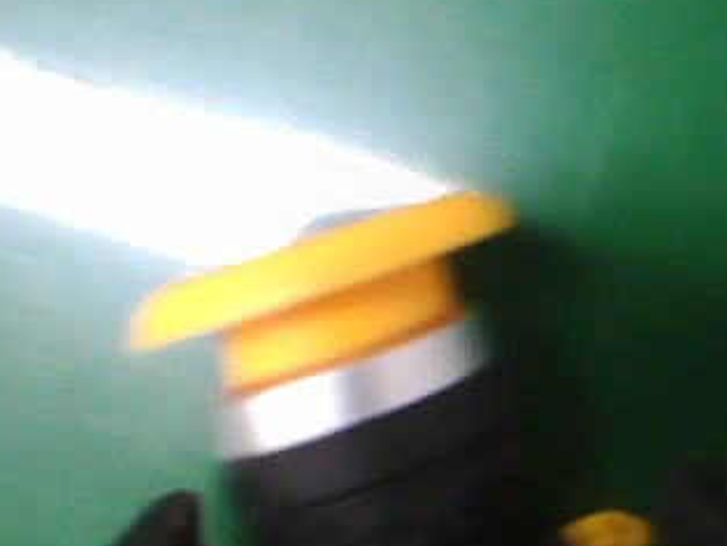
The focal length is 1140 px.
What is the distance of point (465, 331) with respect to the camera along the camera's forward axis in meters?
0.112

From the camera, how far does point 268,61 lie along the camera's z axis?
136mm

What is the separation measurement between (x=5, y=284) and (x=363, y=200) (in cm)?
4.4

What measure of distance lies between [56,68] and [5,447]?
4.5 cm

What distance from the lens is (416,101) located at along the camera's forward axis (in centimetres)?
13.5

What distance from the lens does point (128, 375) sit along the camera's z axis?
5.43 inches

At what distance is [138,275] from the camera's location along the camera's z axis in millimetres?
138

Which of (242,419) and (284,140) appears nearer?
(242,419)

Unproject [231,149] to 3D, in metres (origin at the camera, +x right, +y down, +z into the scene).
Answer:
(-0.016, -0.015, 0.137)

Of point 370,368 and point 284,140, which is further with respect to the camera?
point 284,140

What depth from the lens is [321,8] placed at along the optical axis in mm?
136

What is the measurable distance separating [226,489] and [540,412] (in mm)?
38

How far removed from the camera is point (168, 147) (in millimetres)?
137

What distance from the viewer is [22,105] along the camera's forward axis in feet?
0.455

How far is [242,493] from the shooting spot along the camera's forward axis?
111 millimetres

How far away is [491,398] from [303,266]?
23 mm

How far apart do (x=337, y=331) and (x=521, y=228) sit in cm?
3.6

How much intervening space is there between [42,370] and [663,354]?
73 millimetres

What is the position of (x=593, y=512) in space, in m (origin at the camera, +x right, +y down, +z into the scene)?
(0.027, 0.028, 0.133)

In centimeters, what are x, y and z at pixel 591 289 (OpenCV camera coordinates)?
(2.7, 0.2, 13.3)
